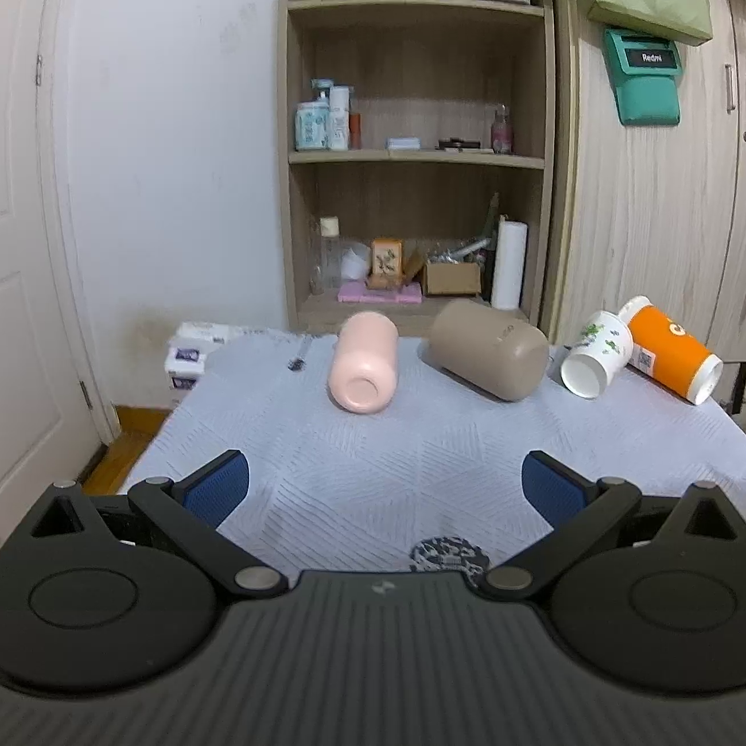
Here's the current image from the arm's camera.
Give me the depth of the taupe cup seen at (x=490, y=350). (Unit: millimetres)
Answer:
380 millimeters
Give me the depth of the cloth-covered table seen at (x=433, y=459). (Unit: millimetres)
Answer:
329 millimeters
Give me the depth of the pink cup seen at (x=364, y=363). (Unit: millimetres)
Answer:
362 millimeters
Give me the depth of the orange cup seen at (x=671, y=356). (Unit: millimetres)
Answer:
398 millimeters
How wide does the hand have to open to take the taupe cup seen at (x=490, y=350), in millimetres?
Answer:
82 millimeters
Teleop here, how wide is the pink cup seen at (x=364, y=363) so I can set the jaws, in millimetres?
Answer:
57 millimeters
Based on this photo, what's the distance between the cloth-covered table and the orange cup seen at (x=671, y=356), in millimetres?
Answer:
302 millimeters
